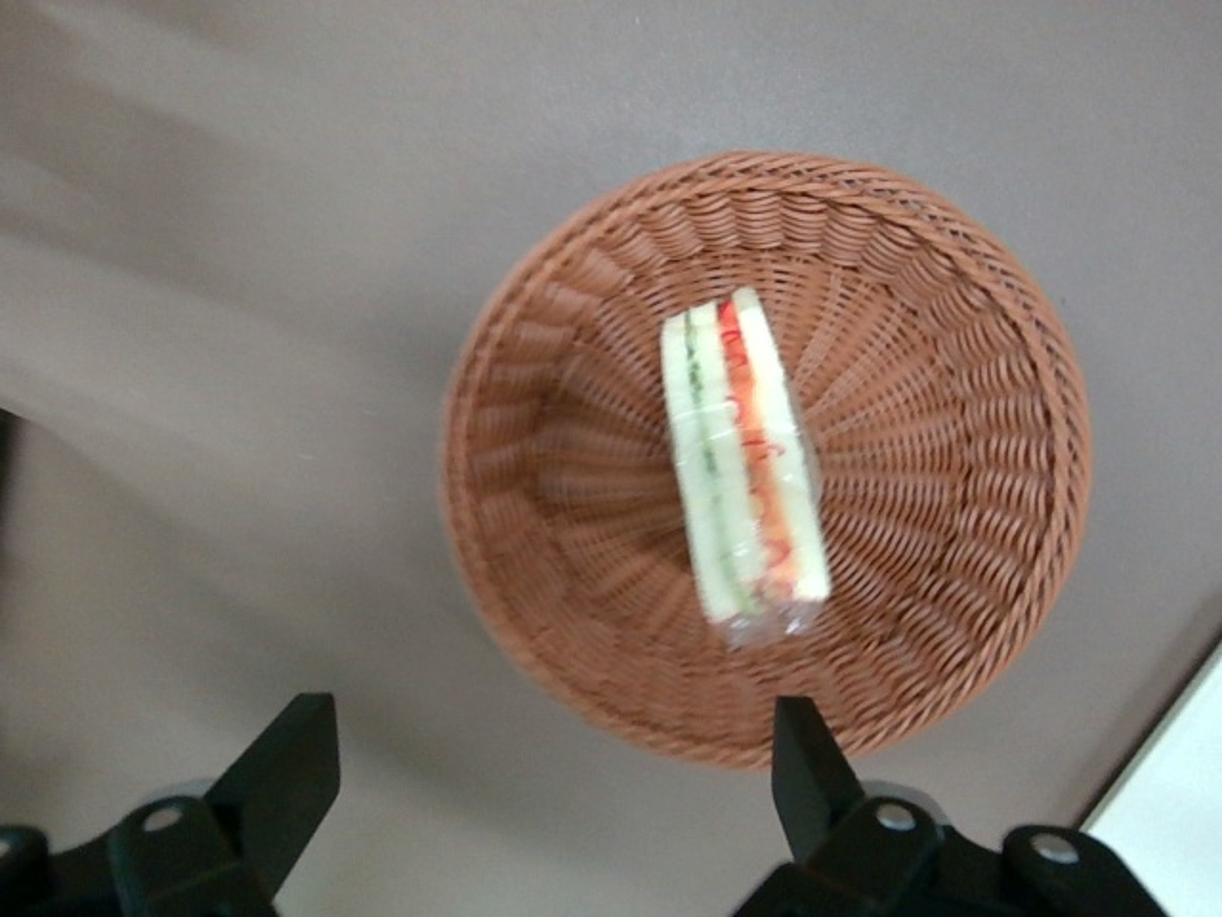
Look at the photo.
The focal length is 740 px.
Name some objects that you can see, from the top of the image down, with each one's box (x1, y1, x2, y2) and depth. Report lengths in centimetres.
1. brown wicker basket: [443, 153, 1088, 766]; 35.8 cm
2. wrapped sandwich: [663, 288, 831, 648]; 29.2 cm

